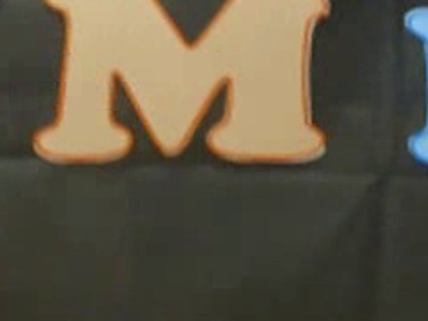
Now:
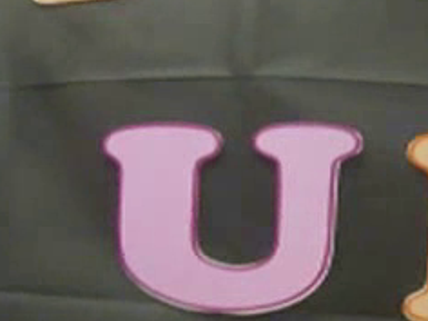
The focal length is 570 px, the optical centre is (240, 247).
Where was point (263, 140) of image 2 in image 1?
out of view
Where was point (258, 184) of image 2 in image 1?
out of view
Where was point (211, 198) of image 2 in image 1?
out of view
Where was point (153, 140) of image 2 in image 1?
out of view
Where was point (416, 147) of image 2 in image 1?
out of view
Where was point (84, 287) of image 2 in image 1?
out of view
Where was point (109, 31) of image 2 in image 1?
out of view
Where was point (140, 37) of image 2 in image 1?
out of view
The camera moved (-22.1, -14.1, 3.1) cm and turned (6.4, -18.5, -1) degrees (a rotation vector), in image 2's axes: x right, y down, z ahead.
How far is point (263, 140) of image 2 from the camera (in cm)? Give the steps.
In image 1: out of view, so can't triangulate
Depth ≈ 69.8 cm
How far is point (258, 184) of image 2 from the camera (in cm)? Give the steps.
In image 1: out of view, so can't triangulate
Depth ≈ 70.2 cm
